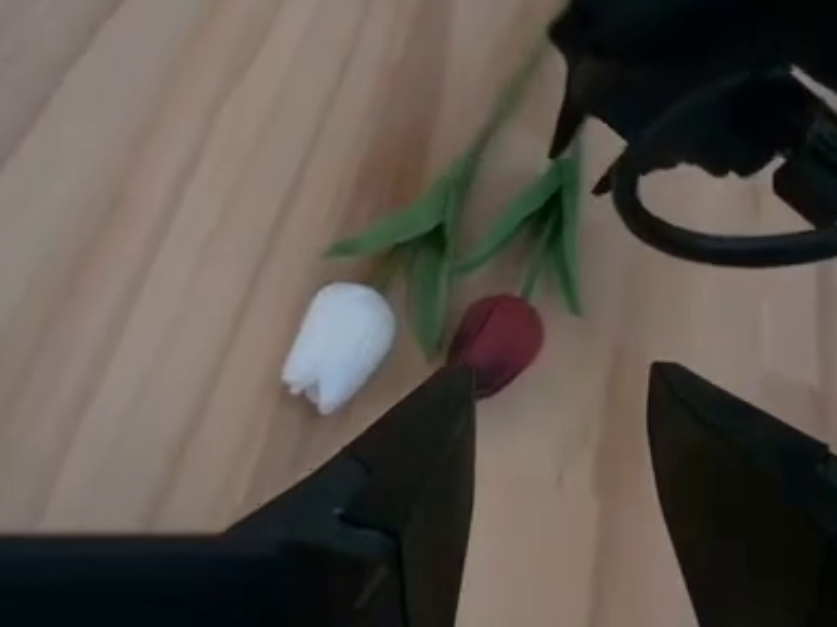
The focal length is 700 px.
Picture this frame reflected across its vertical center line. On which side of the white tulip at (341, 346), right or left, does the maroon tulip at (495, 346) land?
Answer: Left.
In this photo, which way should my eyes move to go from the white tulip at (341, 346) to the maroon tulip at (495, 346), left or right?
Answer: Right.
